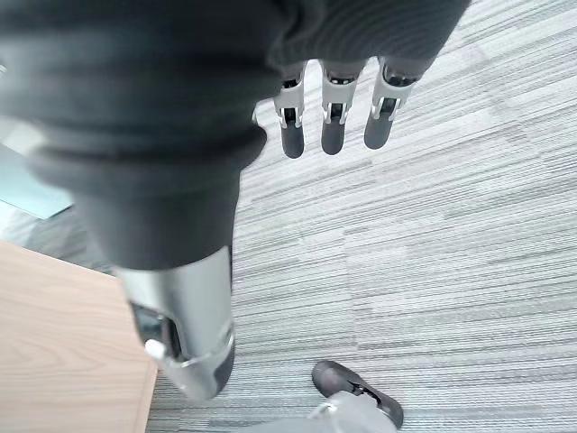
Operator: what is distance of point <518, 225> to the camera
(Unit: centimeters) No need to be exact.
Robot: around 52 centimeters
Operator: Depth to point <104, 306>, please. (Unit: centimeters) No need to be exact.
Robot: around 75 centimeters
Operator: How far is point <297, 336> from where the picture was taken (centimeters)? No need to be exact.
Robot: around 62 centimeters
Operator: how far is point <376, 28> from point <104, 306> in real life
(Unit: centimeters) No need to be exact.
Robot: around 87 centimeters
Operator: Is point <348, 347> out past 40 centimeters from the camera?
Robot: yes
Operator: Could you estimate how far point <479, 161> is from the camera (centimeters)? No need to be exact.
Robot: around 60 centimeters
